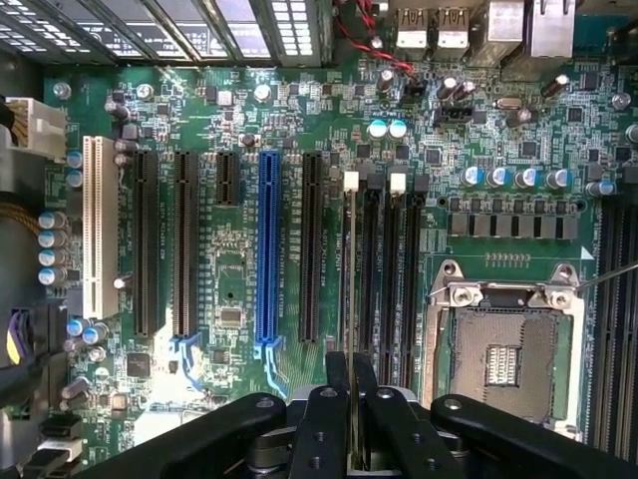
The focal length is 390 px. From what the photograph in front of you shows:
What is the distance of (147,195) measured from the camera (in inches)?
7.34

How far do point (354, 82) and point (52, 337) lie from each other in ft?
0.626

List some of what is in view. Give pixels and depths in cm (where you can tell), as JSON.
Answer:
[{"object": "CPU socket", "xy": [504, 349], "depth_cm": 19.1}, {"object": "ram", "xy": [351, 300]}]

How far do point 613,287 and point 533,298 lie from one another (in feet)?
0.123

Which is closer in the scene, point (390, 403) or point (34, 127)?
point (390, 403)

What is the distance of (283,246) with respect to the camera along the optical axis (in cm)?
19.4

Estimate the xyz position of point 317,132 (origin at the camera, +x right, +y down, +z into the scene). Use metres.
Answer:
(0.000, -0.054, 0.191)

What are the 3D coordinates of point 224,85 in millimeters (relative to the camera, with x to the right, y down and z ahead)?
(-46, -78, 191)

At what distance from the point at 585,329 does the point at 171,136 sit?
0.224 metres

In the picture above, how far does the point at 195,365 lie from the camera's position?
0.647 ft

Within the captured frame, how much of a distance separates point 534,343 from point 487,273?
1.62 inches

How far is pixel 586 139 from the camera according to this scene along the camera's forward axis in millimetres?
186

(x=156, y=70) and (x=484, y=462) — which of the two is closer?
(x=484, y=462)

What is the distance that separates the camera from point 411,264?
7.45 inches

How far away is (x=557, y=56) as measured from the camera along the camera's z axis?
15.6 centimetres

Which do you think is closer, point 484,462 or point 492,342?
point 484,462

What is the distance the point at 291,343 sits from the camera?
19.6cm

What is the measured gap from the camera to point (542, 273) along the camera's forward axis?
189mm
